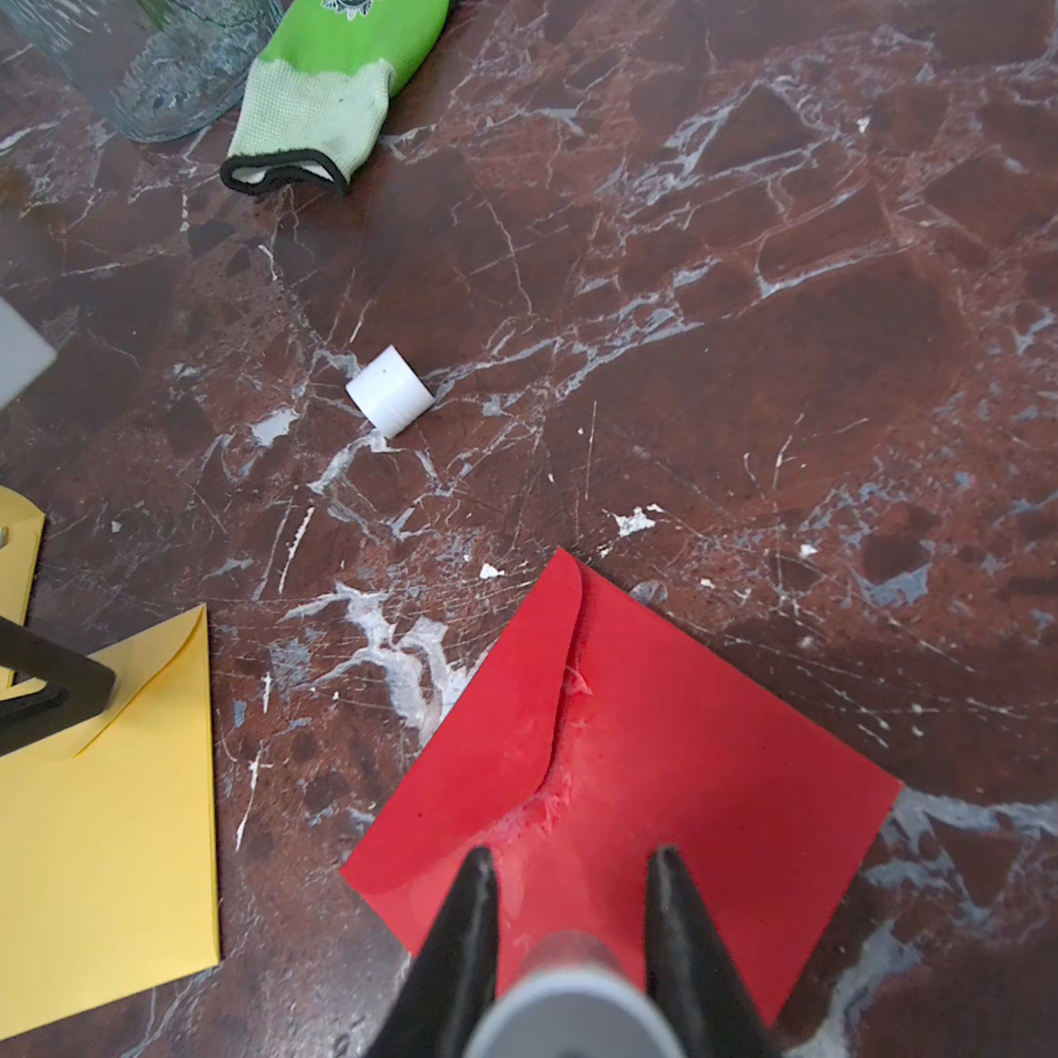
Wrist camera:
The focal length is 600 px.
Q: With the gripper opened to 0.4 inches, will the white cap seen at [390, 394] fit between the fingers?
A: Yes
B: No
A: B
Q: I need to know which is nearer the camera, the green glove or the red envelope.
A: the green glove
B: the red envelope
A: B
